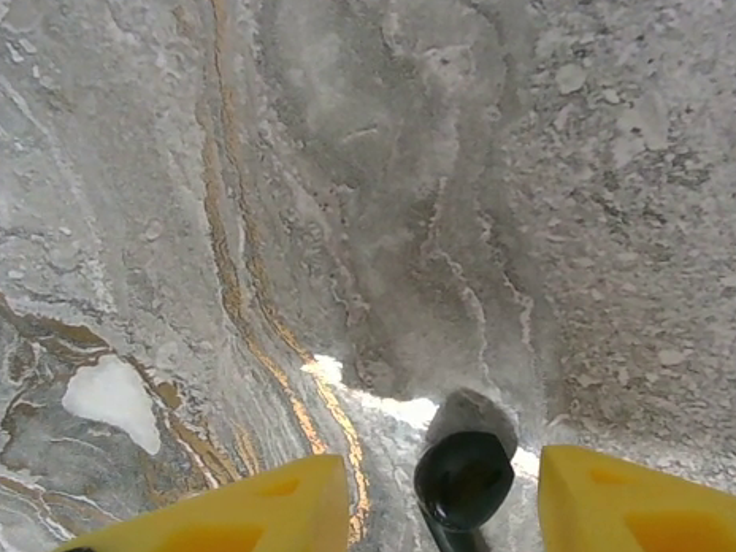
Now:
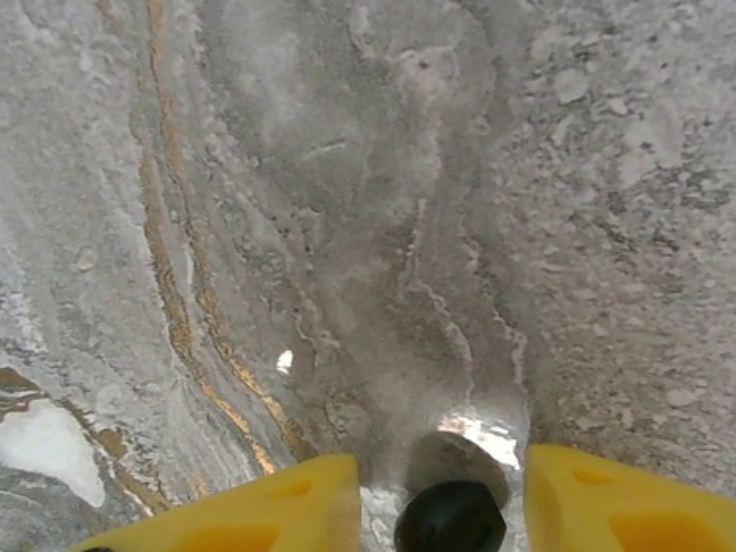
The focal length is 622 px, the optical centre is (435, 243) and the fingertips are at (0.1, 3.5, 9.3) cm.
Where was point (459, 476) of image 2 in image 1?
[472, 428]
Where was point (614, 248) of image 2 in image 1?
[609, 220]
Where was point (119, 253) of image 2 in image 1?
[182, 224]
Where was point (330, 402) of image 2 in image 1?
[360, 359]
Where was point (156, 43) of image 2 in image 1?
[220, 44]
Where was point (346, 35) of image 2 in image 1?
[380, 36]
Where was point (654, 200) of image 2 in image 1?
[644, 178]
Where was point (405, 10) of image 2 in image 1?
[429, 15]
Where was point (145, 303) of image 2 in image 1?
[202, 269]
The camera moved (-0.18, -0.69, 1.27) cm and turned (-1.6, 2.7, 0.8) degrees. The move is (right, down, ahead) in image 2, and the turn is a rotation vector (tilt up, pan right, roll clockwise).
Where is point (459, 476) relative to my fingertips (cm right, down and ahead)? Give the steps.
Match in image 1: (472, 428)
Lens distortion: small
With the camera's turn undone = (472, 428) rotated by (1.6, -2.7, -0.8) degrees = (445, 409)
Disparity in y = 409 − 476 = -67 px
Pixels from centre = 409 − 243 = 166 px
Depth = (focal length × move down − pixels from centre × move ahead) ÷ disparity = (622 × (-0.69) − 166 × 1.27) ÷ (-67) = (-429.18 − 210.82) ÷ (-67) = -640 ÷ (-67) = 9.6 cm
Right of the camera = (x − centre x) × depth ÷ focal length = (459 − 435) × 9.6 ÷ 622 = 0.4 cm
Down from the camera = (y − centre y) × depth ÷ focal length = (476 − 243) × 9.6 ÷ 622 = 3.6 cm
From the fingertips = (right, down, depth) − fingertips = (0.4, 3.6, 9.6) − (0.1, 3.5, 9.3) = (0.3, 0.1, 0.3) cm
Between the fingers? yes
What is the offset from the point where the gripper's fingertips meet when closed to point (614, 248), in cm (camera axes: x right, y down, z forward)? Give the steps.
Match in image 1: (609, 220)
Lens distortion: small
With the camera's turn undone = (609, 220) rotated by (1.6, -2.7, -0.8) degrees = (578, 201)
Disparity in y = 201 − 248 = -47 px
Pixels from centre = 201 − 243 = -42 px
Depth = (focal length × move down − pixels from centre × move ahead) ÷ disparity = (622 × (-0.69) − (-42) × 1.27) ÷ (-47) = (-429.18 − (-53.34)) ÷ (-47) = -375.84 ÷ (-47) = 8.0 cm
Right of the camera = (x − centre x) × depth ÷ focal length = (614 − 435) × 8.0 ÷ 622 = 2.3 cm
Down from the camera = (y − centre y) × depth ÷ focal length = (248 − 243) × 8.0 ÷ 622 = 0.1 cm
From the fingertips = (right, down, depth) − fingertips = (2.3, 0.1, 8.0) − (0.1, 3.5, 9.3) = (2.2, -3.4, -1.3) cm
Between the fingers? no
